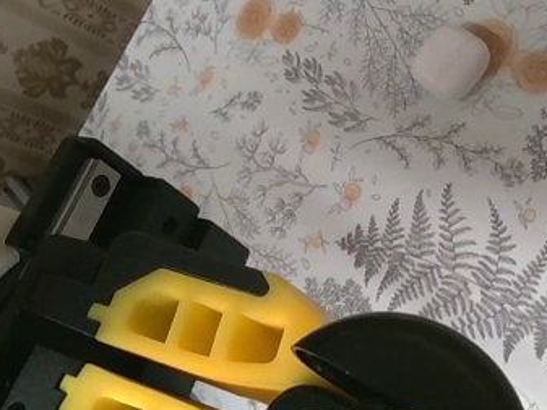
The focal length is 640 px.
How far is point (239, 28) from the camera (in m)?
0.543
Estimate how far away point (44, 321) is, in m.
0.149
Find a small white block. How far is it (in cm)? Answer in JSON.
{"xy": [452, 60], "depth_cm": 39.9}
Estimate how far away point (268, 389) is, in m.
0.131
